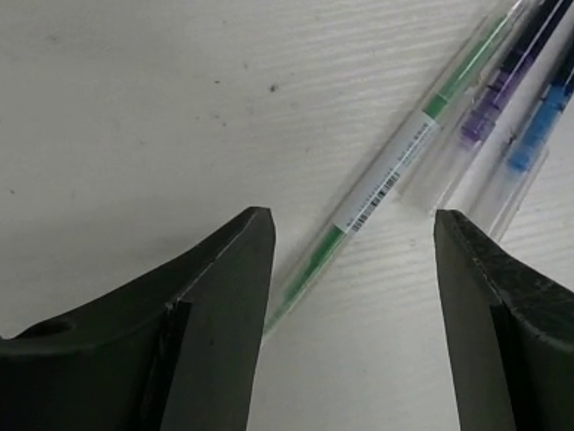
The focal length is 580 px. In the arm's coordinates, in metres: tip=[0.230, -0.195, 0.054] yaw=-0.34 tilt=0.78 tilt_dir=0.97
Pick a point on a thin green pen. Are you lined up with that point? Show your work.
Thin green pen: at (400, 152)
Where the gripper would land if lowered straight down: (322, 188)
Error right in the picture ≈ 0.027 m
Error up in the picture ≈ 0.011 m
Picture right, in the arm's axes = (cos(yaw), sin(yaw)) = (cos(-0.34), sin(-0.34)) = (0.943, -0.333)
Picture up, in the arm's axes = (-sin(yaw), cos(yaw)) = (0.333, 0.943)
Move = error right · picture right + error up · picture up = 0.027 · (0.943, -0.333) + 0.011 · (0.333, 0.943) = (0.029, 0.001) m
Target = tip + move = (0.230, -0.195) + (0.029, 0.001) = (0.259, -0.194) m
Length of the move = √(0.029² + 0.001²) = 0.029 m
Lined up (within 0.02 m)? 0.029 ≥ 0.02, so no
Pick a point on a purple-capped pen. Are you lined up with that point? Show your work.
Purple-capped pen: at (548, 18)
Where the gripper would land if lowered straight down: (322, 188)
Error right in the picture ≈ 0.079 m
Error up in the picture ≈ 0.056 m
Picture right, in the arm's axes = (cos(yaw), sin(yaw)) = (cos(-0.34), sin(-0.34)) = (0.943, -0.333)
Picture up, in the arm's axes = (-sin(yaw), cos(yaw)) = (0.333, 0.943)
Move = error right · picture right + error up · picture up = 0.079 · (0.943, -0.333) + 0.056 · (0.333, 0.943) = (0.093, 0.027) m
Target = tip + move = (0.230, -0.195) + (0.093, 0.027) = (0.323, -0.168) m
Length of the move = √(0.093² + 0.027²) = 0.097 m
Lined up (within 0.02 m)? 0.097 ≥ 0.02, so no
